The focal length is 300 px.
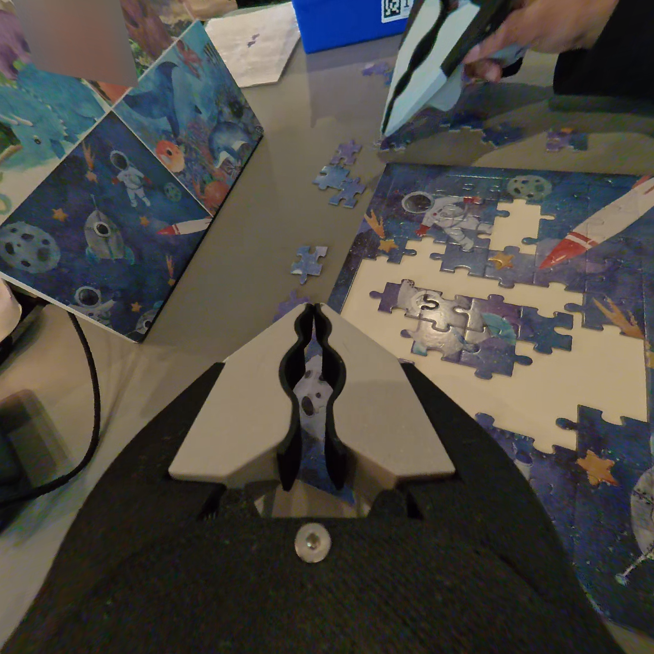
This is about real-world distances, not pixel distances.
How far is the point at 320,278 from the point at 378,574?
8.90 inches

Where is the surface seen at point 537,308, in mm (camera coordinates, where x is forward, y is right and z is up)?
(211, 143, 12)

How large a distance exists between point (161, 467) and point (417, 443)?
5.8cm

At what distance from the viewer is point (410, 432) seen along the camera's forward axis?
0.242ft

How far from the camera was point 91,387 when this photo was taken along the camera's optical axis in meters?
0.240

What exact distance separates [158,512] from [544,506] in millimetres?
186

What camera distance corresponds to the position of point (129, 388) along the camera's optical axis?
9.20 inches

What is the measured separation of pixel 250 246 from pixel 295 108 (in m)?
0.234

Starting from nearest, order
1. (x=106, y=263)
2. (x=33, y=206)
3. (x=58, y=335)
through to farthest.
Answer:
(x=33, y=206) → (x=106, y=263) → (x=58, y=335)

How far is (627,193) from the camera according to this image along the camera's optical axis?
0.245 meters

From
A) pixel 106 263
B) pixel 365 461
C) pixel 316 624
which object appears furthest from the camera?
pixel 106 263

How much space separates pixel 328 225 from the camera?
285 mm

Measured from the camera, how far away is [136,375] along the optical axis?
0.238 meters

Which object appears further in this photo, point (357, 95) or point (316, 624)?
point (357, 95)

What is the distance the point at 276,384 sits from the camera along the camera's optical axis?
3.42 inches

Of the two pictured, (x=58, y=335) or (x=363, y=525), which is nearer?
(x=363, y=525)

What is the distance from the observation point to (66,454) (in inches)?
8.44

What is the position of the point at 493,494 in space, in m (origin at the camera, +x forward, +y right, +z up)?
(0.061, 0.034, -0.034)

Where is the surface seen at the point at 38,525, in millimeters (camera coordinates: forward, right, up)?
(192, -196, -135)

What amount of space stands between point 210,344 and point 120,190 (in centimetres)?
14.3

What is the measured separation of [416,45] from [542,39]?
101 mm

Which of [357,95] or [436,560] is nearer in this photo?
[436,560]

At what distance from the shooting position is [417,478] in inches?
2.51
